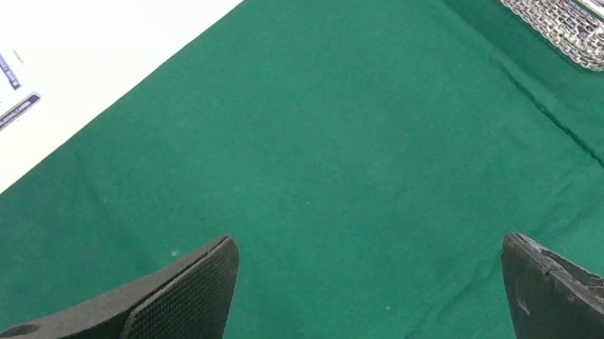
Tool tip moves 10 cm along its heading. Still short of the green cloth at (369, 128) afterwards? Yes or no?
yes

